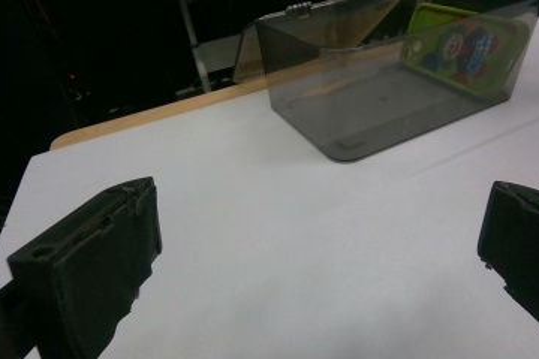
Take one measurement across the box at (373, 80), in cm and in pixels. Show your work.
Physical span ≈ 25.4 cm
Endpoints: (267, 80), (515, 80)
Apparent span = 515 − 267 = 248 px
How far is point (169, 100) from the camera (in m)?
1.64
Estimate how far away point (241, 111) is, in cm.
39.9
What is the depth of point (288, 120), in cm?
35.5
